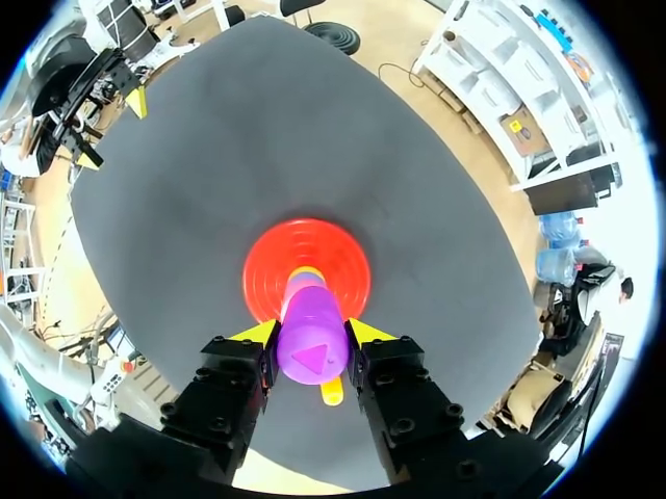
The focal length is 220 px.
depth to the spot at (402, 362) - 7.2cm.
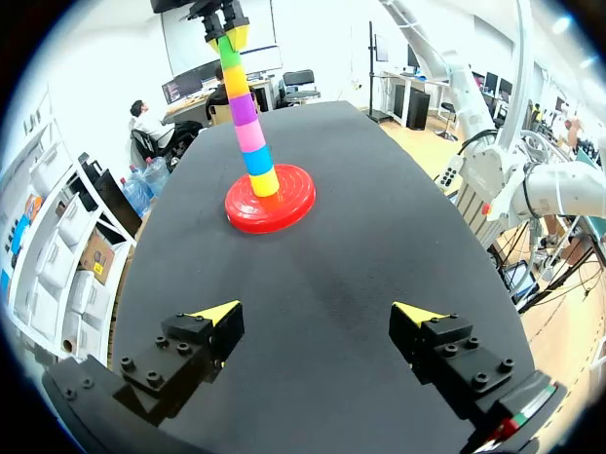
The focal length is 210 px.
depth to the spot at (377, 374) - 17.0cm.
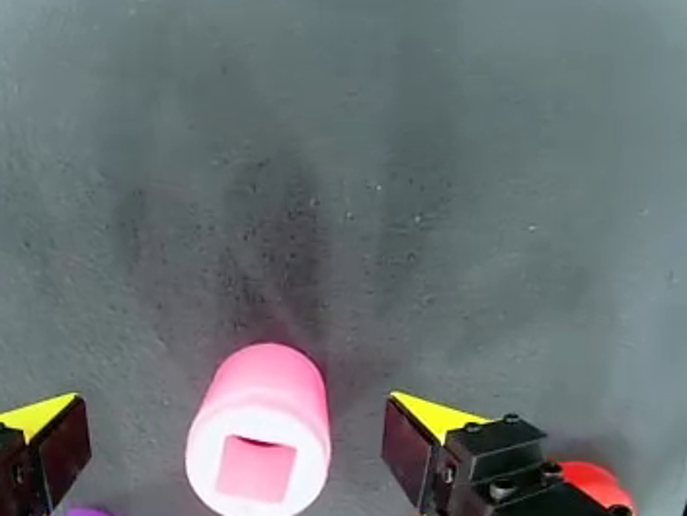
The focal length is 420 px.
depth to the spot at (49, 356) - 12.4cm.
